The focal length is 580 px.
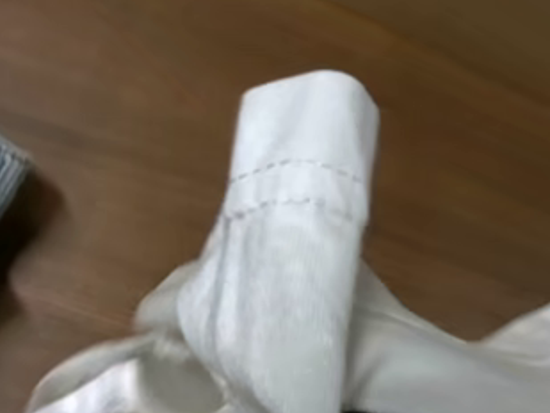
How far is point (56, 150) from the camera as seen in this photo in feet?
1.566

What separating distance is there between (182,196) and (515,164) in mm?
346

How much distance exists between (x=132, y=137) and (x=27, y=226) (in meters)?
0.108

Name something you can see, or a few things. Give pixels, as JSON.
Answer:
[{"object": "fabric", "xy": [287, 294]}]

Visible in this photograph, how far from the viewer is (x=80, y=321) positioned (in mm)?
443

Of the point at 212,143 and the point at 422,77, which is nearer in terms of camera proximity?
the point at 212,143

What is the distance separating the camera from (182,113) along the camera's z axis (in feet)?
1.686

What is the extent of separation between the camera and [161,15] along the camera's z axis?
538 millimetres

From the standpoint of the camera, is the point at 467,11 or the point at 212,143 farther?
the point at 467,11

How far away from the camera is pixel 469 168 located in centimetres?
57.2

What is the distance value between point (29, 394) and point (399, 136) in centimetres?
38.5

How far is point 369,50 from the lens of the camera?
0.584 m

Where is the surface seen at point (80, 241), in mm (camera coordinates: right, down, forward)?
(-149, 27, 461)

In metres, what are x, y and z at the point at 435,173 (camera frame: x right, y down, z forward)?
(0.159, -0.033, 0.561)

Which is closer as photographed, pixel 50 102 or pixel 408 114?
pixel 50 102

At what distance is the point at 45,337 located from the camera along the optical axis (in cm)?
43.4

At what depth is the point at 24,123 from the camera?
477 mm

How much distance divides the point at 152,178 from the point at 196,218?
0.049 metres
